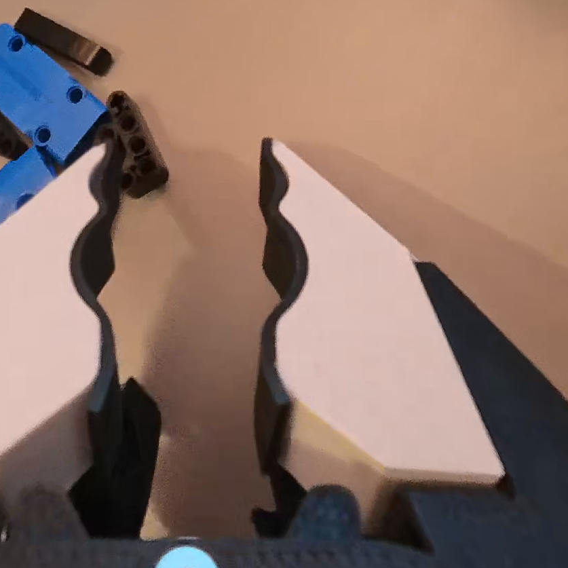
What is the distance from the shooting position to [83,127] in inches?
6.04

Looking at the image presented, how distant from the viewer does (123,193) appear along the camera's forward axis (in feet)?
0.501

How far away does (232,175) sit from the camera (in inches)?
6.01

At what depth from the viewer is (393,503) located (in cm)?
7.0

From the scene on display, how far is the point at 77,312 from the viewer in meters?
0.080

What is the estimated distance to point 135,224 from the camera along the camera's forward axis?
15.7 cm

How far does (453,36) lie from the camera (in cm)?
14.6

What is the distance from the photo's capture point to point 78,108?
154 mm
